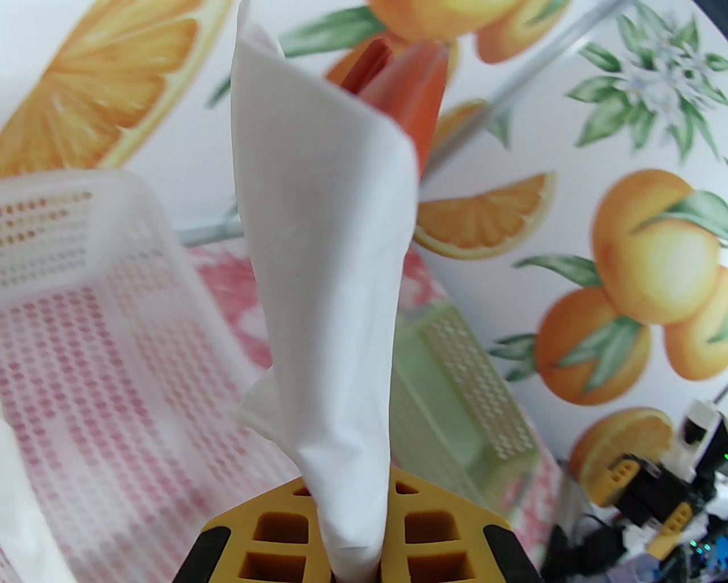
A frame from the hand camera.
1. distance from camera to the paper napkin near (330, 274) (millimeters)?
about 47 mm
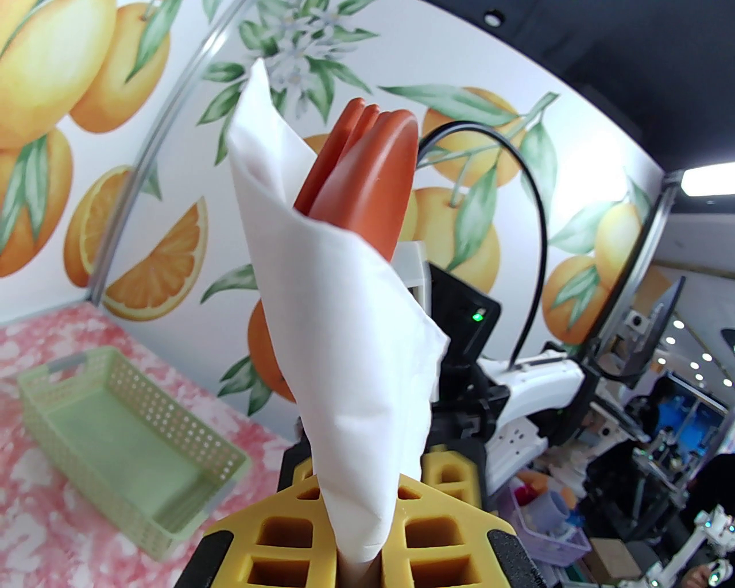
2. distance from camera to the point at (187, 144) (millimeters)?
about 702 mm
